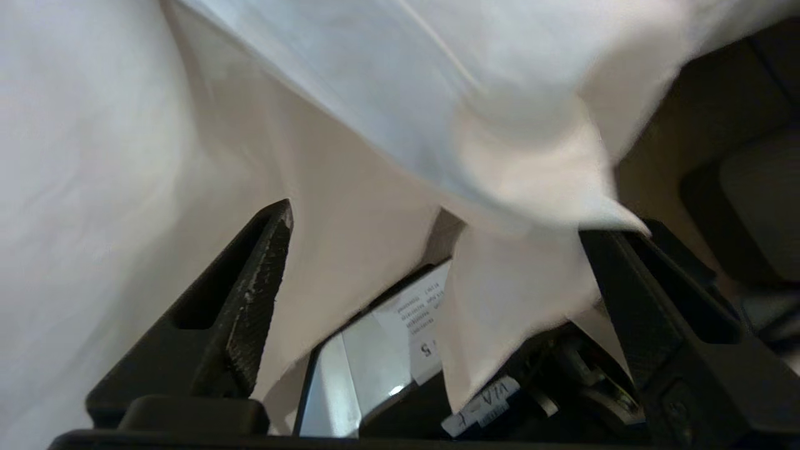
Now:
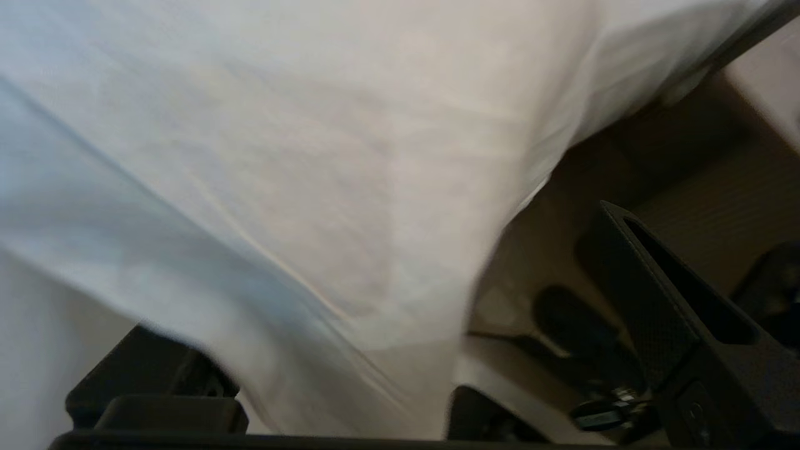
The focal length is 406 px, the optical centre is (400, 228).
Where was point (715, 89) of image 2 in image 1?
out of view
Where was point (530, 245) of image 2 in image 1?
[624, 175]
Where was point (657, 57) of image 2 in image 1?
out of view
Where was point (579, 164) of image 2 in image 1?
[702, 87]
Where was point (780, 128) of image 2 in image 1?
out of view
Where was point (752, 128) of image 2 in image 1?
out of view
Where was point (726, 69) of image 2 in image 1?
out of view
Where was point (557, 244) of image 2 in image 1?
[655, 177]
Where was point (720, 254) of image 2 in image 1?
out of view
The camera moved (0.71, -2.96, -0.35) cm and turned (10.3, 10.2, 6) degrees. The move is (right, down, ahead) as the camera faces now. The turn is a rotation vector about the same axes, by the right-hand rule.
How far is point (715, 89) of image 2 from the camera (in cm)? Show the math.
Same point in image 1: out of view, so can't triangulate
Estimated depth ≈ 45.1 cm
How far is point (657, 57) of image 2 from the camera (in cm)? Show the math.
Same point in image 1: out of view, so can't triangulate
Estimated depth ≈ 42.0 cm
